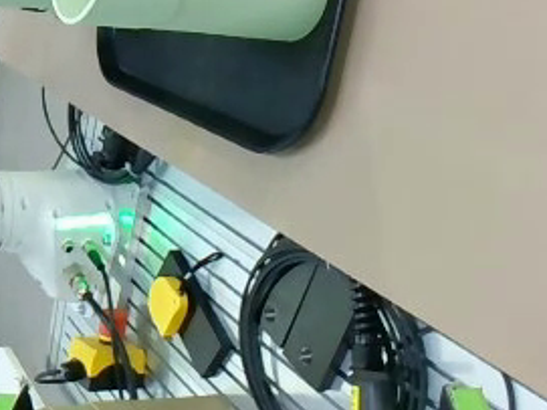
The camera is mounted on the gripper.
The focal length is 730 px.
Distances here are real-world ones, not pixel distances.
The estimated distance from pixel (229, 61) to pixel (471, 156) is 9.2 inches.
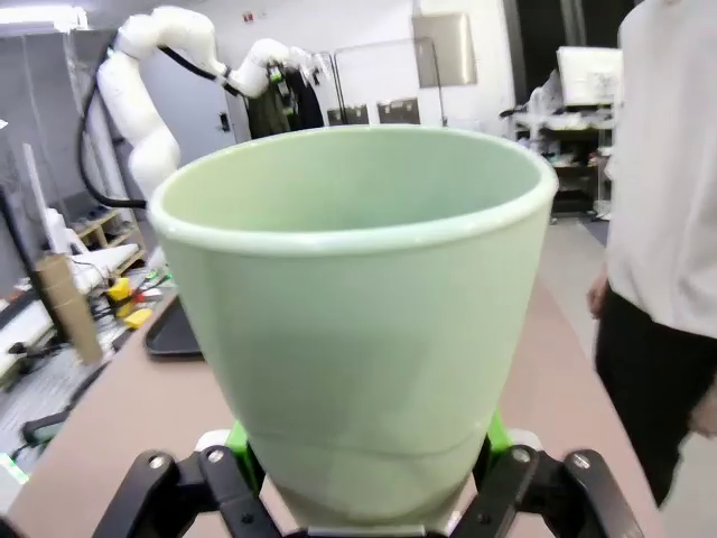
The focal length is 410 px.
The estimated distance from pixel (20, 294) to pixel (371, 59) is 152.5 inches.
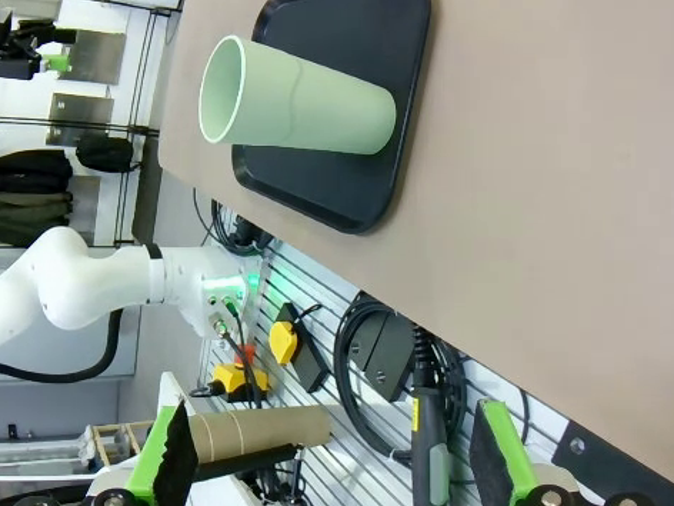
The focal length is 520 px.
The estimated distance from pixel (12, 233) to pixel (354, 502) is 151.0 inches.
